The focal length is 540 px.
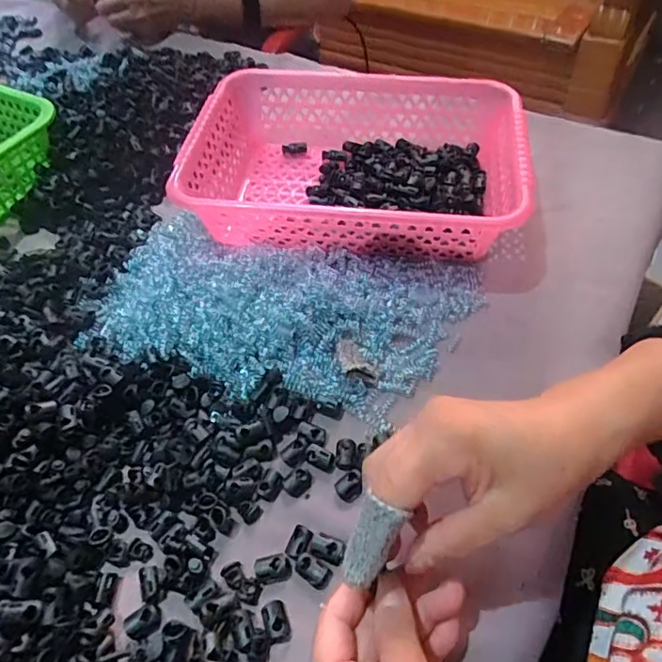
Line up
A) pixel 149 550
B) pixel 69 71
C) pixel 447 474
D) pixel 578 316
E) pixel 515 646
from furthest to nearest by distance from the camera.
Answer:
pixel 69 71 → pixel 578 316 → pixel 149 550 → pixel 515 646 → pixel 447 474

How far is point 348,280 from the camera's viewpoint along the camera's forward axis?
46.9cm

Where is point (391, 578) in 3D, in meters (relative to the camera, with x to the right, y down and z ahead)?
(0.033, 0.135, 0.299)

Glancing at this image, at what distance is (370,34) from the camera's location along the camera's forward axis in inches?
56.65

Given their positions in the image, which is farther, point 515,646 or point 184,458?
point 184,458

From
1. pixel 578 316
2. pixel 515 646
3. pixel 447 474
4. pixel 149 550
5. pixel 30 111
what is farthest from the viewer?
pixel 30 111

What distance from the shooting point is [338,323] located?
1.463 feet

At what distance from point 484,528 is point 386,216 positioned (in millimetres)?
252

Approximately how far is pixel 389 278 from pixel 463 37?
1.118 m

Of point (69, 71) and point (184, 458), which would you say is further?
point (69, 71)

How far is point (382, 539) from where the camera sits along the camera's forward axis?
25.8cm

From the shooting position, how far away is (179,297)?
1.459 feet

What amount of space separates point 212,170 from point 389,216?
201 millimetres

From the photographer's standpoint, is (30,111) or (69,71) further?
(69,71)

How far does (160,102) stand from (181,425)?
0.419m

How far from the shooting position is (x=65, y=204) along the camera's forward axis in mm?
566

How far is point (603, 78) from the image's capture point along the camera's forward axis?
45.94 inches

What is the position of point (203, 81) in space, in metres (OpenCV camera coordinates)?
(-0.164, -0.321, 0.687)

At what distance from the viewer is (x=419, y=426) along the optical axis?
27.7cm

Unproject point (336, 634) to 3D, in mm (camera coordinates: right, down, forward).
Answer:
(3, 151, 276)

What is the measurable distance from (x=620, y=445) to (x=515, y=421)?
0.054 metres

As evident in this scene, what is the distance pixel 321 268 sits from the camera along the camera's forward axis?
1.570 feet

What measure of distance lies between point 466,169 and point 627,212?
0.164 m
